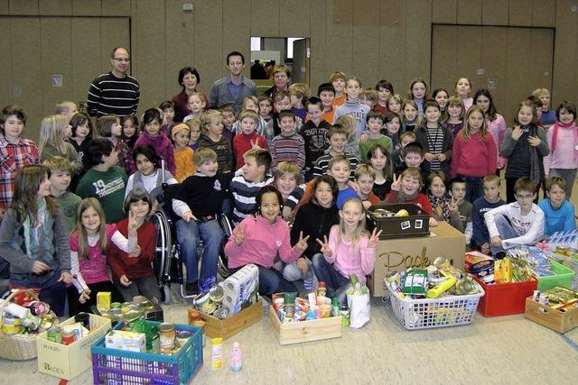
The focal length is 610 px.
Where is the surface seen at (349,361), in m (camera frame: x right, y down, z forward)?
(0.35, 0.99, 3.59)

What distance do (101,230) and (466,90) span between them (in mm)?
4480

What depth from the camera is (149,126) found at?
5.27 meters

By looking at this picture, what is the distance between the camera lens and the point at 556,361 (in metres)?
3.58

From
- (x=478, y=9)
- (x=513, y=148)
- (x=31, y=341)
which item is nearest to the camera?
(x=31, y=341)

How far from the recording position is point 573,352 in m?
3.68

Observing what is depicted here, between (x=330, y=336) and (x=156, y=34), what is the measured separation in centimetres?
687

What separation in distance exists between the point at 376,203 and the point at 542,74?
22.3ft

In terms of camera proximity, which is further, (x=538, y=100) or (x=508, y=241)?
(x=538, y=100)

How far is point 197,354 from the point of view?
3.44 meters

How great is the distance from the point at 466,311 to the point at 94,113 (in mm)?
4177

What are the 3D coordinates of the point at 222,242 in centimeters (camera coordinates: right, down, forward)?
(-50, 38, 462)

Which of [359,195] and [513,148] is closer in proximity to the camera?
[359,195]

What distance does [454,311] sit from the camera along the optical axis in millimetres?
3998

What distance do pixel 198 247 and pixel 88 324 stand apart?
111 cm

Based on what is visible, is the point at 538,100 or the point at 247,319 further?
the point at 538,100

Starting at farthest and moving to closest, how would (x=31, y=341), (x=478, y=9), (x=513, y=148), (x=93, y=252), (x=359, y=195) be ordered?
(x=478, y=9), (x=513, y=148), (x=359, y=195), (x=93, y=252), (x=31, y=341)

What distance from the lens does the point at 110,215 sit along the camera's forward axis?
481 cm

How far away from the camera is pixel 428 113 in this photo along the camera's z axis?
596 cm

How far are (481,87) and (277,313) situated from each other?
25.0 ft

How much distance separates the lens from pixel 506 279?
4.28 meters

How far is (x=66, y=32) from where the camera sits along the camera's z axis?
9.33m

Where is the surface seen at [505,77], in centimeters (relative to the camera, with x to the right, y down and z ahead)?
(366, -196, 1034)
